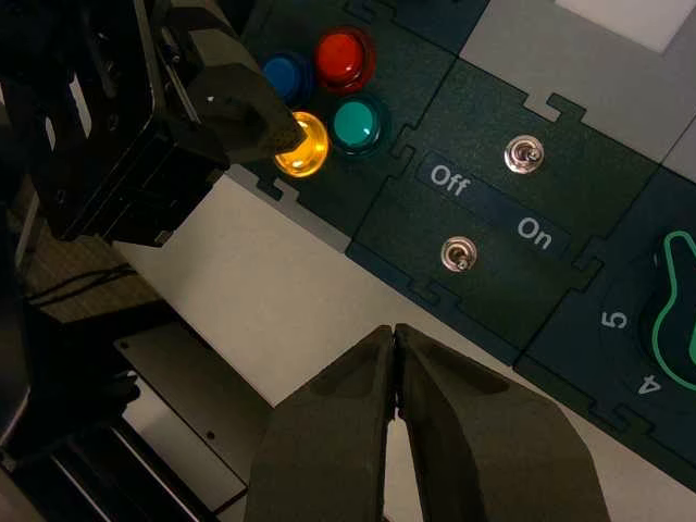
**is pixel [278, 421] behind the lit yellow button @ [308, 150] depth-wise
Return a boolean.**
false

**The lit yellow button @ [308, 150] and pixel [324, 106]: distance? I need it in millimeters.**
About 25 mm apart.

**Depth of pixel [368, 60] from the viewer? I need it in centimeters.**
Roughly 22.0 cm from the viewpoint.

